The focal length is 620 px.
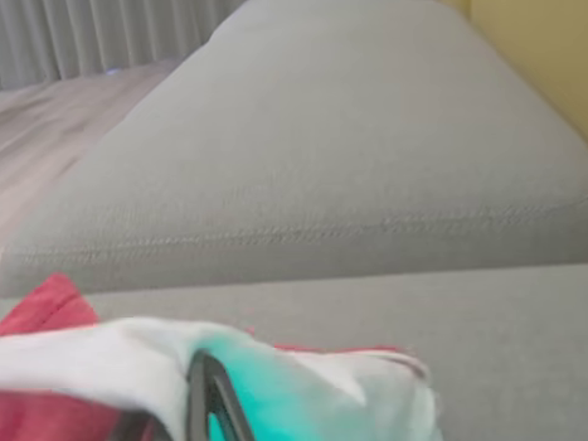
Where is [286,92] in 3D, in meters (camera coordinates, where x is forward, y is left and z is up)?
(0.768, 0.013, 0.146)

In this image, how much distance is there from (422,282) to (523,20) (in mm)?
731

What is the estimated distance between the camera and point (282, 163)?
0.582m

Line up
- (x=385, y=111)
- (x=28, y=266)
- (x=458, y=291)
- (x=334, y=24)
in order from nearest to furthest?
(x=458, y=291) → (x=28, y=266) → (x=385, y=111) → (x=334, y=24)

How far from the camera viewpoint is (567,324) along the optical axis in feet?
0.924

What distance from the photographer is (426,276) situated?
1.132 feet

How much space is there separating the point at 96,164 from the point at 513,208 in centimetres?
41.5

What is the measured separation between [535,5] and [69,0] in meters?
3.271

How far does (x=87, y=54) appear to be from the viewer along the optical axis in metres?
3.713

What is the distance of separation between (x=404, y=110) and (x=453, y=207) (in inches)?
6.94

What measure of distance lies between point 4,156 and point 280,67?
175.6cm

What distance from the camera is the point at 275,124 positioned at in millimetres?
662

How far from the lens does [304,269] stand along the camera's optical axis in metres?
0.509

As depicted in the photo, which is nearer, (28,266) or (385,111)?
(28,266)

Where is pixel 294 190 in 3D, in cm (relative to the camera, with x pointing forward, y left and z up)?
(54.2, 0.2, 2.4)

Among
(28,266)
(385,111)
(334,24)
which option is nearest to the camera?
(28,266)

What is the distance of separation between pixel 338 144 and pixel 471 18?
0.913m

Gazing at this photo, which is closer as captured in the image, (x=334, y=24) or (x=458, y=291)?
(x=458, y=291)

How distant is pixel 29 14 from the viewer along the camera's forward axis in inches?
142.78

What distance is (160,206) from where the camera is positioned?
21.80 inches

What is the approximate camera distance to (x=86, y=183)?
62.6 cm

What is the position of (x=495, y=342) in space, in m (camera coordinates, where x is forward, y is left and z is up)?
(0.271, -0.082, -0.051)
